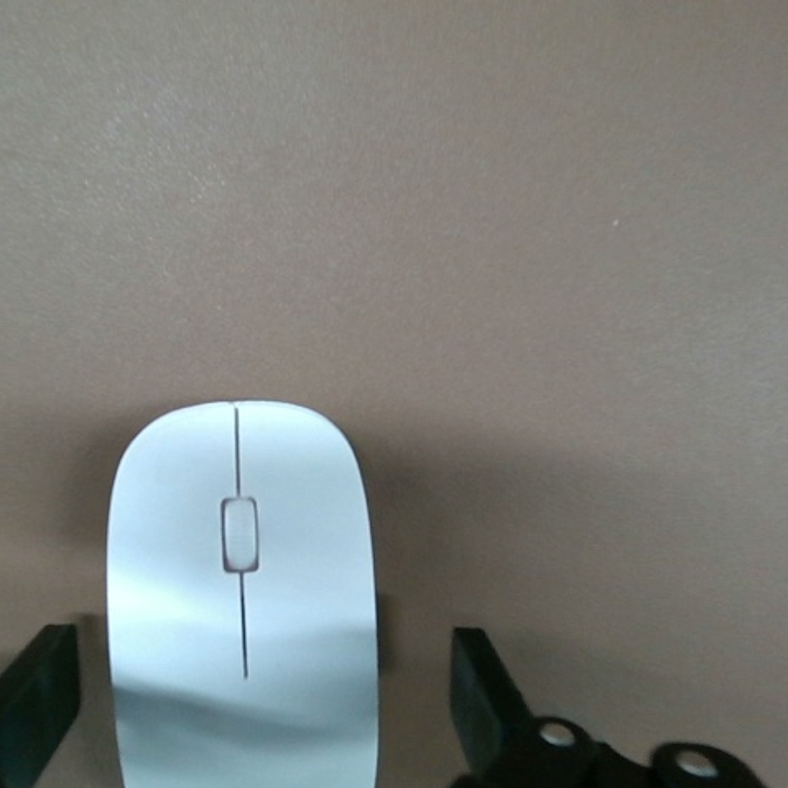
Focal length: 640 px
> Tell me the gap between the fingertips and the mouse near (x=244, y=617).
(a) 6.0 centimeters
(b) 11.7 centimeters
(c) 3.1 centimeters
c
